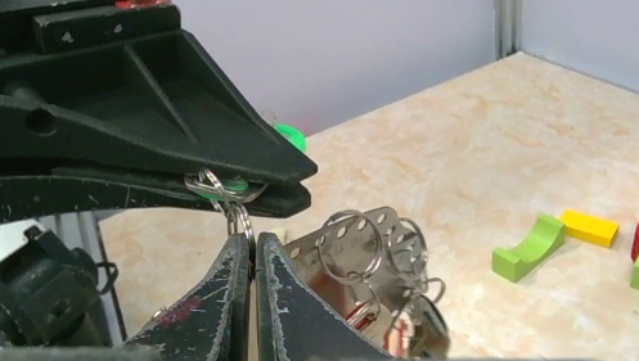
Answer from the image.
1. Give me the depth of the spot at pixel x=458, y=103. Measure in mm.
Maybe 818 millimeters.
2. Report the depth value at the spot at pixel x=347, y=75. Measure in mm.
Approximately 861 millimeters.
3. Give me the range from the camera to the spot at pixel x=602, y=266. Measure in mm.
Close to 530 millimeters.
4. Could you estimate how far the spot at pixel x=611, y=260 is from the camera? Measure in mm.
Roughly 534 millimeters from the viewpoint.
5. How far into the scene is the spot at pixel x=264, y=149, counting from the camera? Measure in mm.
About 170 millimeters.
